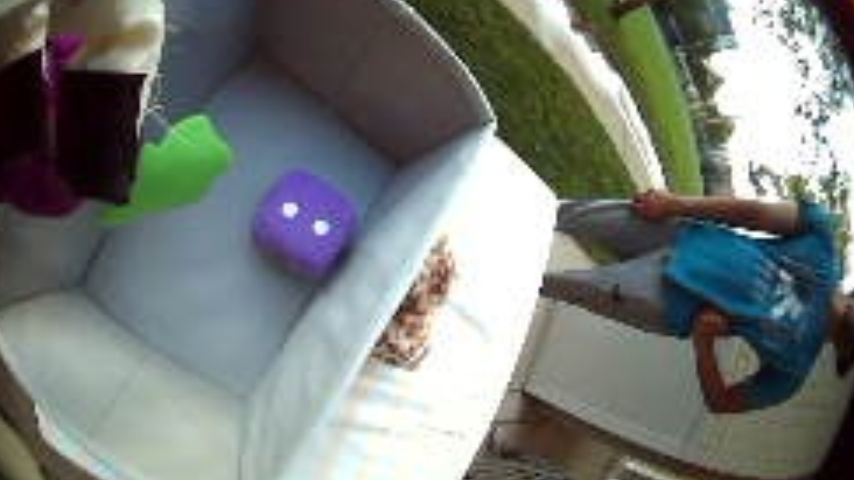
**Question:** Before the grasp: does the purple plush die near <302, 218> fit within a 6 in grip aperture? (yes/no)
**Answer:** Yes.

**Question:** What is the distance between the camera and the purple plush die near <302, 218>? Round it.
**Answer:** The purple plush die near <302, 218> appears at a camera distance of 0.20 m.

